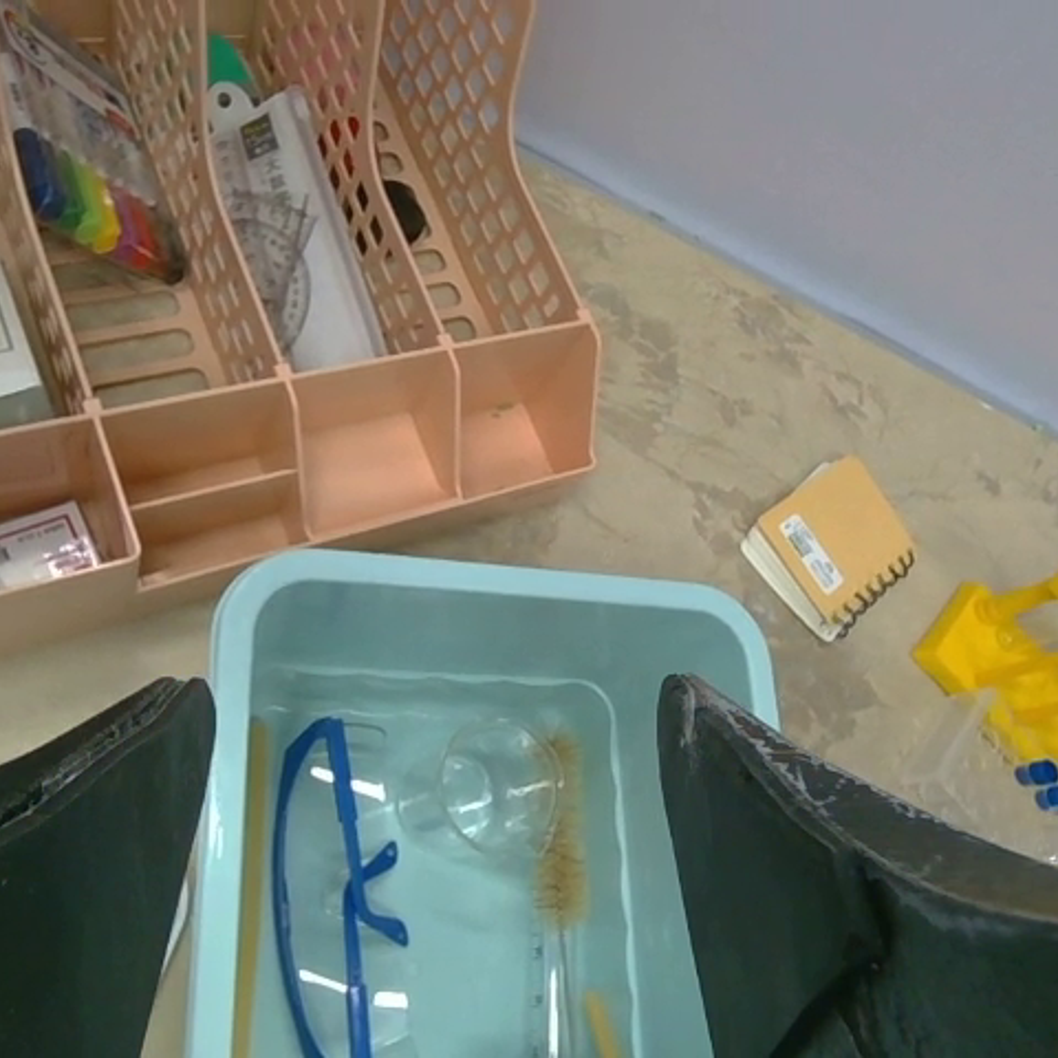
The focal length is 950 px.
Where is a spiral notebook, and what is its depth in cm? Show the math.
Location: (827, 545)
Endpoints: (790, 496), (880, 596)
Apparent size = sqrt((880 - 790)^2 + (596 - 496)^2) = 135 px
Actual size ≈ 8.3 cm
Distance from the camera = focal length * actual size / apparent size = 950 * 8.3 / 135 = 58.4 cm
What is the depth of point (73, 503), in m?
0.427
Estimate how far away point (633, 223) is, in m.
0.642
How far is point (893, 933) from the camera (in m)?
0.066
